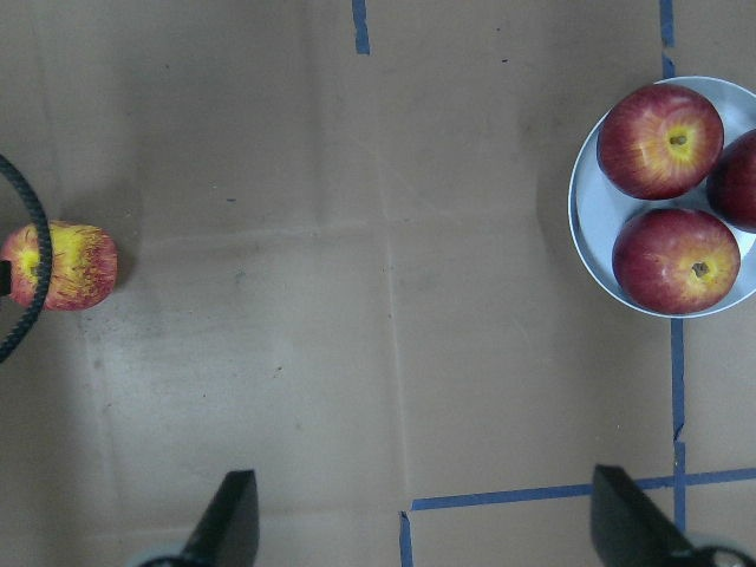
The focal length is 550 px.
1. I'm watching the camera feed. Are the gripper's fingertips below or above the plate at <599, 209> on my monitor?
The gripper's fingertips appear below the plate at <599, 209> in the camera image.
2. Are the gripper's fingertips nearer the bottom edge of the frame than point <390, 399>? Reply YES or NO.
YES.
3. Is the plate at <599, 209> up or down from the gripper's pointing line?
It's up in the gripper's frame.
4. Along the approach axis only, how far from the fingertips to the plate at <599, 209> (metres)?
The plate at <599, 209>: 0.280 m.
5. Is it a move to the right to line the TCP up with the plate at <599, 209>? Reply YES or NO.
YES.
